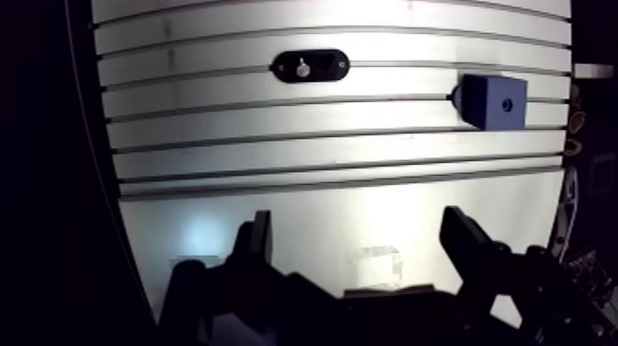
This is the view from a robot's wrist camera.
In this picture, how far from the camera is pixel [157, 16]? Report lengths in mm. 437 mm
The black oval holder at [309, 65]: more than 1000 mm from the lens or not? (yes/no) No
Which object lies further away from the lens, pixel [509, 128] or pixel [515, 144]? Pixel [515, 144]
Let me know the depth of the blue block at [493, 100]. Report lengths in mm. 422 mm
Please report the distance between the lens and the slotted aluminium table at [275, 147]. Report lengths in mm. 509 mm
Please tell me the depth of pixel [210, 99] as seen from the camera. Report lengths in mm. 483 mm
